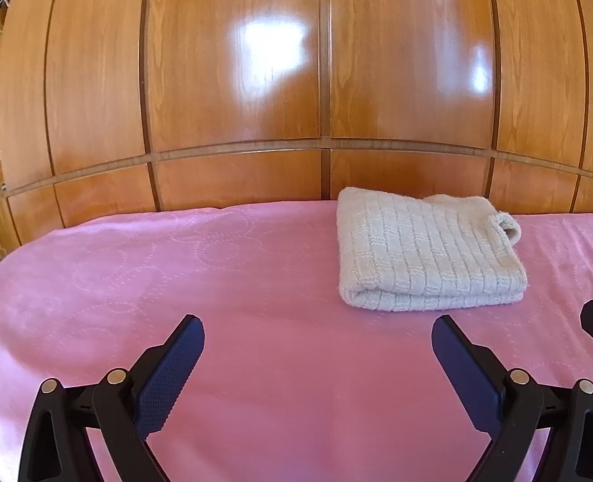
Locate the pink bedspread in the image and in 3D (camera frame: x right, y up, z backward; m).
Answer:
[183, 283], at (-0.149, -0.055, -0.345)

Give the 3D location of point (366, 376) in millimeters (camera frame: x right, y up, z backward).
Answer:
(56, -112, -208)

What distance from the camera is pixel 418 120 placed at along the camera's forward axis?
48.3cm

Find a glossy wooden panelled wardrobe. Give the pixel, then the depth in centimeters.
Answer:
(319, 74), 45.7 centimeters

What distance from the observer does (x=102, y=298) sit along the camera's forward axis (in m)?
0.316

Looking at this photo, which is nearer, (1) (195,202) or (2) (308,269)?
(2) (308,269)

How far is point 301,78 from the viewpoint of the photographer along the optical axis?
46.2cm

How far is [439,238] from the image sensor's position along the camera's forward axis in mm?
291

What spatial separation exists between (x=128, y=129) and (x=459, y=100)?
0.713 metres

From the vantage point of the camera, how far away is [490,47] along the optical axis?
382mm

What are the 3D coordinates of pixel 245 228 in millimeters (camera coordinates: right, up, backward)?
(-86, 21, -471)

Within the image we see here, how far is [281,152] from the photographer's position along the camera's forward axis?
0.531m

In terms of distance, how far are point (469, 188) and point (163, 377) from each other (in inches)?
25.63

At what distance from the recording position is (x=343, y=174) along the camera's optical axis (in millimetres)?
544

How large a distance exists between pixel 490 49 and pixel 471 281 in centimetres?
52.9

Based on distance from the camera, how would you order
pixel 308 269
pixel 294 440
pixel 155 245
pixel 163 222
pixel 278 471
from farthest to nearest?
pixel 163 222 > pixel 155 245 > pixel 308 269 > pixel 294 440 > pixel 278 471

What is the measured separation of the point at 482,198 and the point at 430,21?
0.371 metres

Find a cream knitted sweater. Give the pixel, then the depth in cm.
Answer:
[428,251], 27.7 cm

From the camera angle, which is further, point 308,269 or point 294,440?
point 308,269

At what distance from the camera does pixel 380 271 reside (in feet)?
0.848
